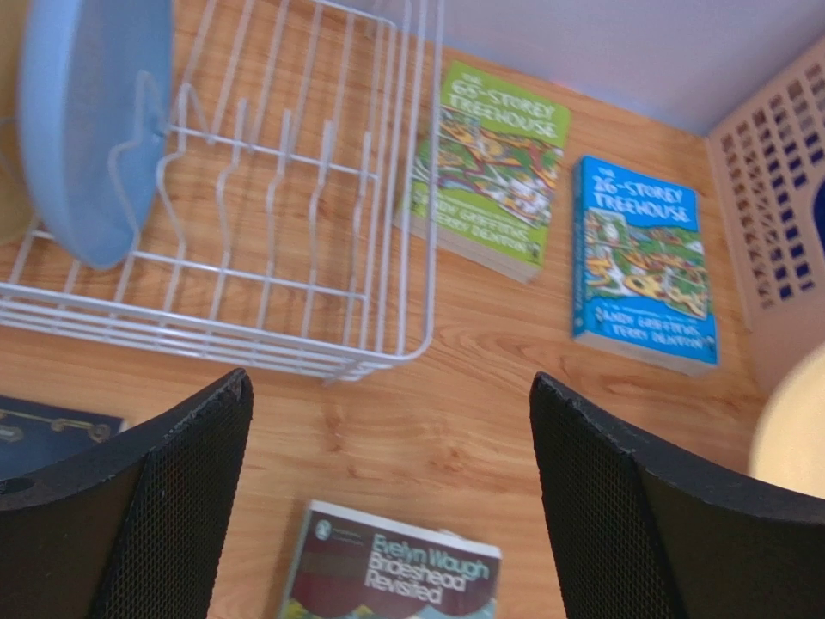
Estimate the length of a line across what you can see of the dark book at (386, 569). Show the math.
Actual size ≈ 12.9 cm
Opposite edges: (294, 559), (497, 582)
Apparent size = √((497 − 294)² + (582 − 559)²) = 204 px
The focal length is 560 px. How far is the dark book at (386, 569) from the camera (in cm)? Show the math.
Depth = focal length × actual size ÷ apparent size = 560 × 12.9 ÷ 204 = 35.4 cm
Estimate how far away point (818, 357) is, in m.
0.330
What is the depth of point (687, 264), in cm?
52.8
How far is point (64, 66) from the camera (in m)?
0.226
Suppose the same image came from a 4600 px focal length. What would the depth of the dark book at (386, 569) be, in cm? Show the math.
Depth = focal length × actual size ÷ apparent size = 4600 × 12.9 ÷ 204 = 290.9 cm
